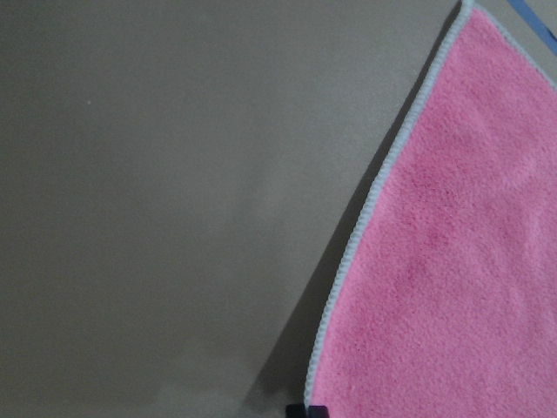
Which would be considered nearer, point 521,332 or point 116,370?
point 116,370

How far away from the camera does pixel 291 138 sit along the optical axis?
18.2 cm

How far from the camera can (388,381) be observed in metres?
0.188

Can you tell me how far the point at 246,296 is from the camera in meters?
0.172

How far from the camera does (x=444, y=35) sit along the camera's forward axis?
217mm

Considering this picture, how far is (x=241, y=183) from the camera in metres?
0.173

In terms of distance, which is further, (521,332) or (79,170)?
(521,332)

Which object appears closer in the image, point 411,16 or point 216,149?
point 216,149

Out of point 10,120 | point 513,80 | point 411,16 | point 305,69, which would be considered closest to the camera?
point 10,120

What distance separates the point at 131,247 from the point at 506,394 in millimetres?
206

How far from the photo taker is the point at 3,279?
141 mm

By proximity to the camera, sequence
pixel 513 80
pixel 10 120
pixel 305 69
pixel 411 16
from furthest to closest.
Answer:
1. pixel 513 80
2. pixel 411 16
3. pixel 305 69
4. pixel 10 120

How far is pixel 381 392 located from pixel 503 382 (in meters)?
0.078

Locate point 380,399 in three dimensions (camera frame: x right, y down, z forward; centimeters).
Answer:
(4.7, 8.7, 18.5)

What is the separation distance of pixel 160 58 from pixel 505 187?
0.187 metres

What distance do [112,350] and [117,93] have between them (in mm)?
98

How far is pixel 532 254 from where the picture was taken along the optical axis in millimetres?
226

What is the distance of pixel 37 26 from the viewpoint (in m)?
0.147

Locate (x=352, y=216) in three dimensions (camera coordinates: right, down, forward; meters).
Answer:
(0.035, 0.003, 0.192)

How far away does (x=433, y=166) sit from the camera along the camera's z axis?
0.673ft

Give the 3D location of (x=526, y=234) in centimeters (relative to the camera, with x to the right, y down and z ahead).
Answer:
(13.9, 1.3, 22.5)

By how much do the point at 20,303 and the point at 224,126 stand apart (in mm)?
101

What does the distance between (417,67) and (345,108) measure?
5.0 centimetres
